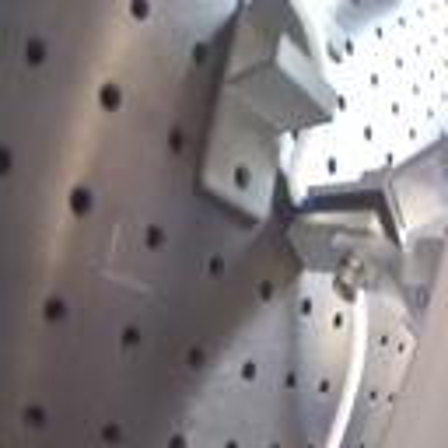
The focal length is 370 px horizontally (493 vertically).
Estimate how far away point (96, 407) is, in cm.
10.2
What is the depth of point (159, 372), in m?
0.115
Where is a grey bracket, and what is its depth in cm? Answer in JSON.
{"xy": [271, 89], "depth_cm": 11.6}
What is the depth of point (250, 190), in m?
0.130
